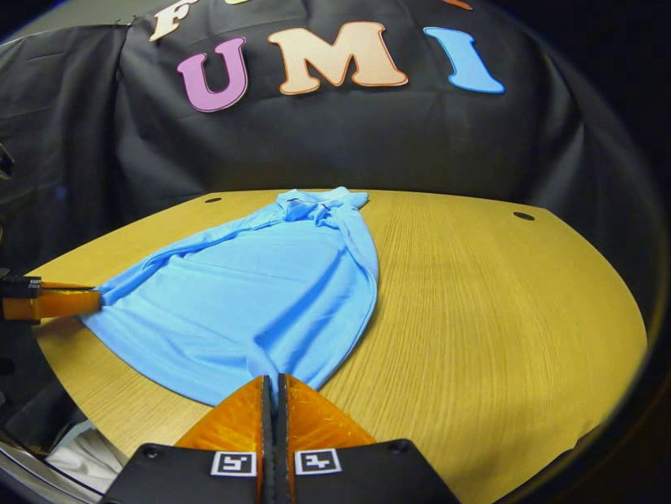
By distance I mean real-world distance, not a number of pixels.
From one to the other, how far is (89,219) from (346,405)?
1.012 m

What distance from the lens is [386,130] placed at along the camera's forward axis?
25.45 inches

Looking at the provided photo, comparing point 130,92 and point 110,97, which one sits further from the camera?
point 130,92

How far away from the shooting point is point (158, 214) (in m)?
0.627

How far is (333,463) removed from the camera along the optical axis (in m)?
0.055

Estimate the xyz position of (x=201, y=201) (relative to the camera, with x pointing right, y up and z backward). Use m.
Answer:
(-0.408, 0.186, -0.725)

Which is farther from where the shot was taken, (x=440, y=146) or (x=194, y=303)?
(x=440, y=146)

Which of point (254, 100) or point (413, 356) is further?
point (254, 100)

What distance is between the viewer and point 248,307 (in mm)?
236

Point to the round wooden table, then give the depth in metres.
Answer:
(485, 309), 0.220 metres

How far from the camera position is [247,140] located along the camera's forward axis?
73.5 centimetres

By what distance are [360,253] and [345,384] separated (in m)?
0.203

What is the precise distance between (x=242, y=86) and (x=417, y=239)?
2.379ft

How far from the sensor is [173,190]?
0.847 m

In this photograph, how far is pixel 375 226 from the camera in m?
0.436

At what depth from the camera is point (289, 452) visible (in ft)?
0.214

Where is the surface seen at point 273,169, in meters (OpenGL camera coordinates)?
(-0.185, 0.300, -0.781)

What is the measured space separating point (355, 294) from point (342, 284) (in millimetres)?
23
